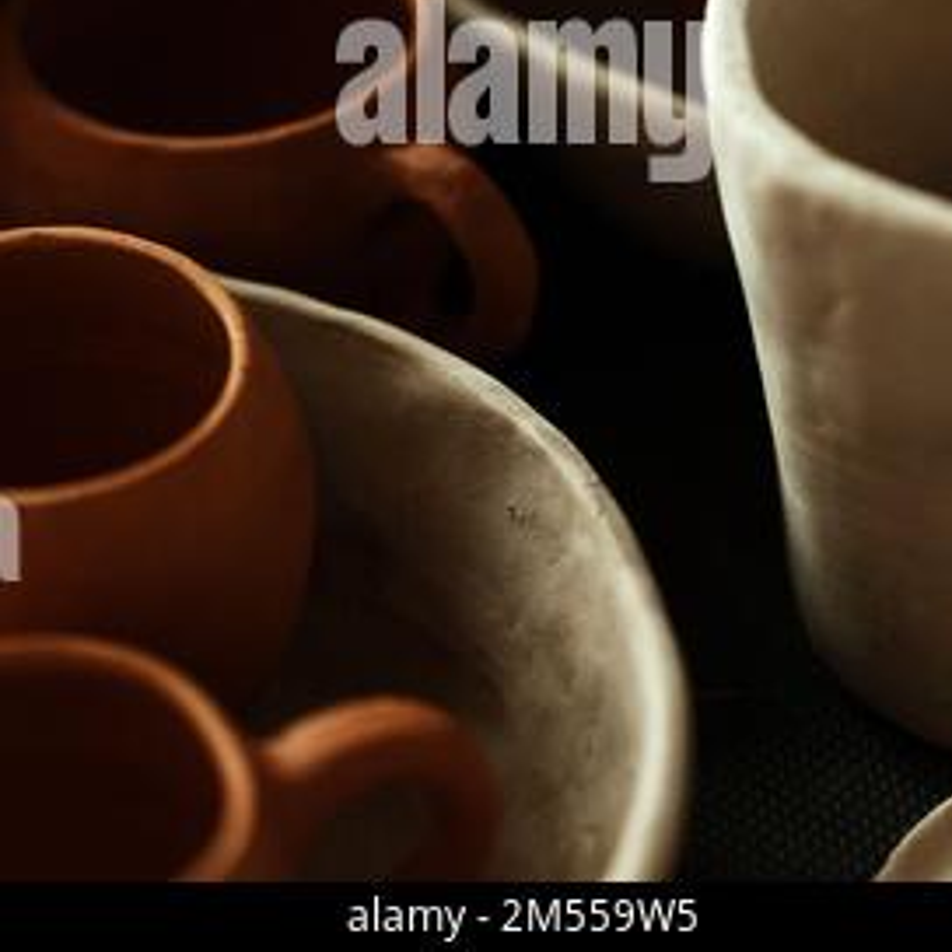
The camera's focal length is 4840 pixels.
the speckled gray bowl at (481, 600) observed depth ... 31.4in.
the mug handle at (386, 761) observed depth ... 27.9in.
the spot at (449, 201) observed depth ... 32.8in.
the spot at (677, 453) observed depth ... 34.3in.
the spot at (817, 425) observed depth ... 30.4in.
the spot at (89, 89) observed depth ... 35.1in.
